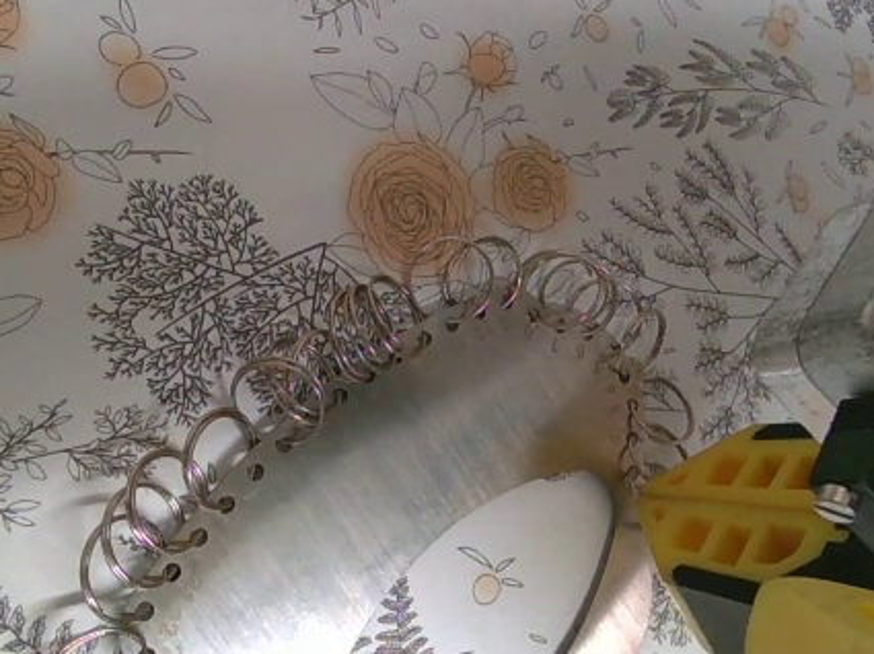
Query: What's the straight-line gap from fingertip to the metal plate at column 506, row 402? Use centimetres. Return JSON.
Result: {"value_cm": 13.7}
